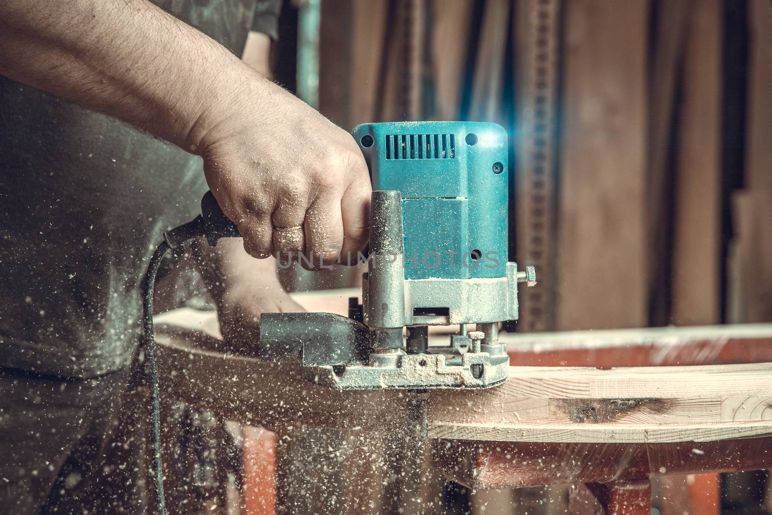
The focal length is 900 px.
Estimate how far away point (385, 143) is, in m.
0.704
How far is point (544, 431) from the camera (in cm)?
65.9
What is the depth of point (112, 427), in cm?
94.9
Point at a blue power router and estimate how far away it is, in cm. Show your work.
Location: (420, 268)
Opposite edges: (369, 388), (478, 124)
Span in pixels = √((478 − 369)² + (388 − 124)²) = 286 px
True span ≈ 22.5 cm
Distance from the camera = focal length × true span / span in pixels = 900 × 22.5 / 286 = 70.8 cm
